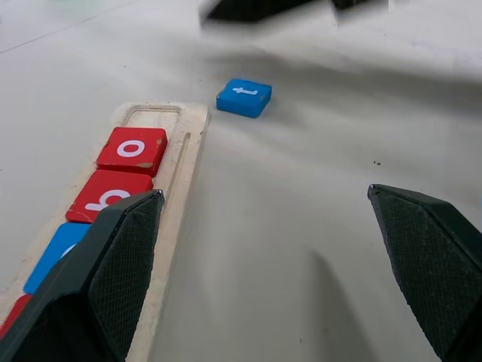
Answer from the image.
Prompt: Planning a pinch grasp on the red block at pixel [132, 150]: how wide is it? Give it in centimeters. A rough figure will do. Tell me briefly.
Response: About 3 centimeters.

